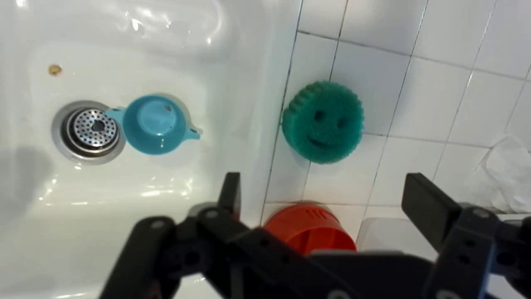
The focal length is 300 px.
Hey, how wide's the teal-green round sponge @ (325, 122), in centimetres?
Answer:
~9.7cm
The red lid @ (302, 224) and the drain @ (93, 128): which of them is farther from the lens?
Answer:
The drain
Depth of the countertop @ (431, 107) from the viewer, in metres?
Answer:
~0.435m
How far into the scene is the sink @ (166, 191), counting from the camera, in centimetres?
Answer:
~57.8cm
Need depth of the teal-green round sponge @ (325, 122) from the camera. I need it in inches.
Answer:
~14.0in
